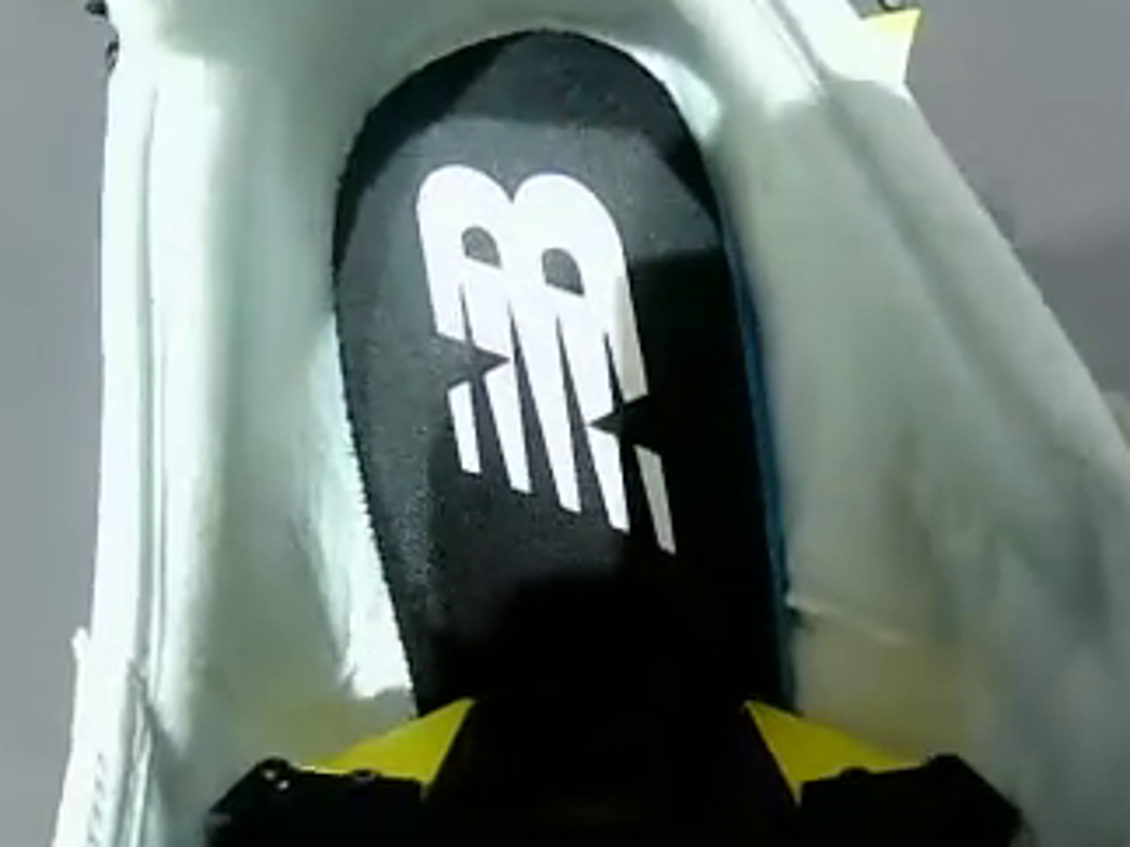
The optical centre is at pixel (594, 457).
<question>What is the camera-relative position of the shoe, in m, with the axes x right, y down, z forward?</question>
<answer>(-0.007, -0.026, 0.100)</answer>
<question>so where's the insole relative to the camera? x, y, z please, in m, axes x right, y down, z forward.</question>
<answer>(-0.008, -0.015, 0.101)</answer>
